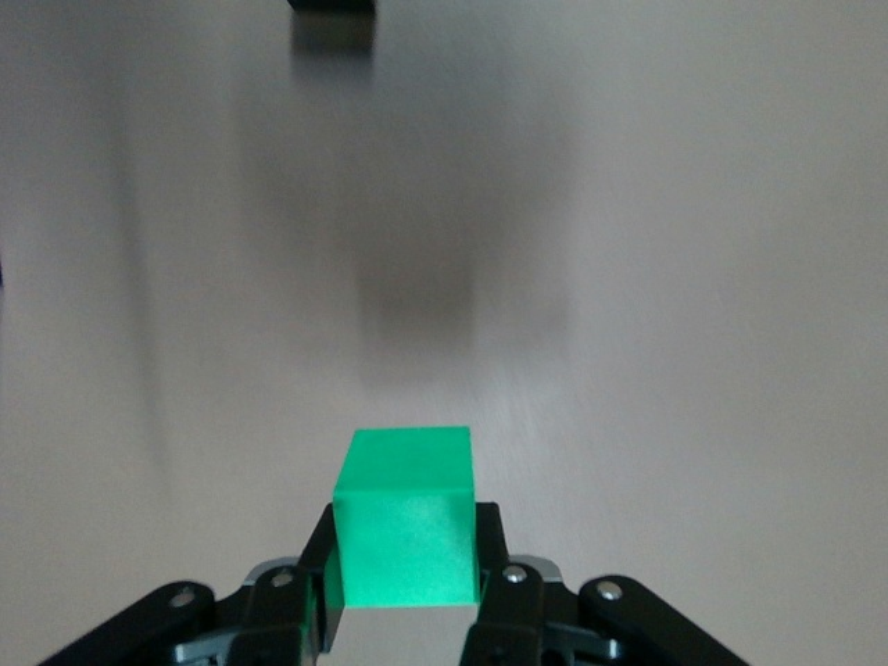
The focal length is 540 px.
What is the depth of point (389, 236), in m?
0.23
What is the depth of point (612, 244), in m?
0.23
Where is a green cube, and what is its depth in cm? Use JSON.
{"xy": [405, 486], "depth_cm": 13.1}
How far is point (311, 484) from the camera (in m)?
0.26
